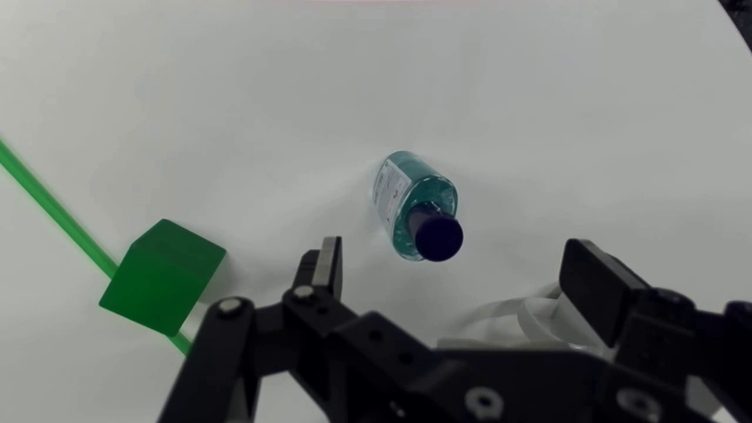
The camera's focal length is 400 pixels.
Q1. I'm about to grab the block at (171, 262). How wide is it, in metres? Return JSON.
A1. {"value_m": 0.049}

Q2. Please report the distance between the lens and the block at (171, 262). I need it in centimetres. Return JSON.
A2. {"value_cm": 24.9}

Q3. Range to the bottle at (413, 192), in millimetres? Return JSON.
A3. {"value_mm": 208}

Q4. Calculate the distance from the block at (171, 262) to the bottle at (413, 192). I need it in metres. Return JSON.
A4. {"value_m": 0.157}

